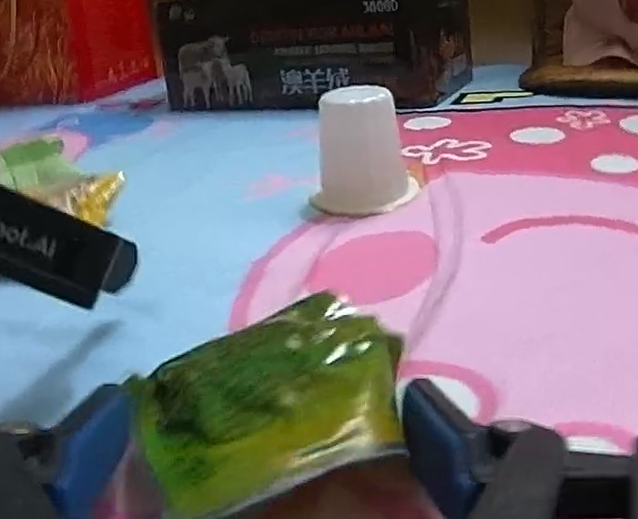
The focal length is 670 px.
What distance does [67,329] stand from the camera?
222 millimetres

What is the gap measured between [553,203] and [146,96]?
0.408 m

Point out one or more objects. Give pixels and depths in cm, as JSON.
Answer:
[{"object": "shiny green snack packet", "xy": [269, 427], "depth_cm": 12.3}]

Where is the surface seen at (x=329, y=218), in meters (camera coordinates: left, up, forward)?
(-0.004, 0.017, 0.272)

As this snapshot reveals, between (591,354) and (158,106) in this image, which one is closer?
(591,354)

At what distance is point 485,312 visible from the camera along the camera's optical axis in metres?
0.198

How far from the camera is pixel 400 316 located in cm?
20.3

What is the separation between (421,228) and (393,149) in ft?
0.129

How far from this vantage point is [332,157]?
0.271 metres

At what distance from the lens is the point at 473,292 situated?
0.208 m

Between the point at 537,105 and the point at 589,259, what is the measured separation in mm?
196

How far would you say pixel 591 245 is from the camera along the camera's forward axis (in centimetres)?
22.2

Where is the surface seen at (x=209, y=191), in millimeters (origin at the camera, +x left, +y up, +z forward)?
(52, 32, 318)

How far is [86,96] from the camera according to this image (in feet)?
1.916

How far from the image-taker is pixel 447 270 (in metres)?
0.221

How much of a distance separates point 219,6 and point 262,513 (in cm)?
37.4

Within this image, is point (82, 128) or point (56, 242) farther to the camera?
point (82, 128)

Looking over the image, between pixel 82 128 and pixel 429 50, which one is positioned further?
pixel 82 128
